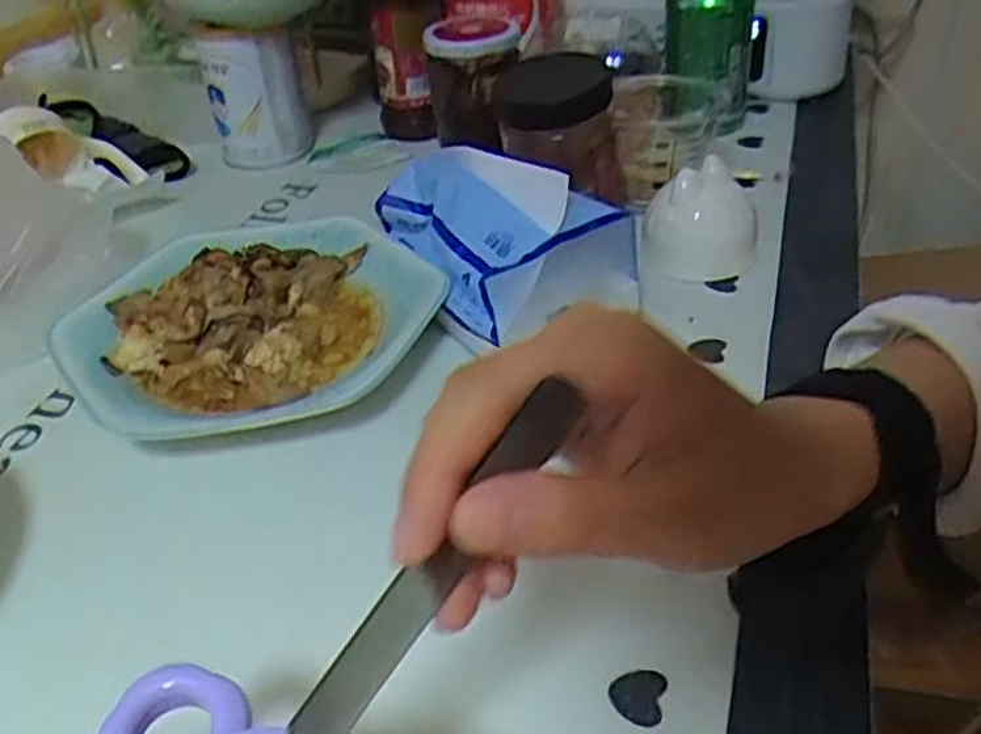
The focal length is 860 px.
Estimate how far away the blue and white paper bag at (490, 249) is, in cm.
48.1
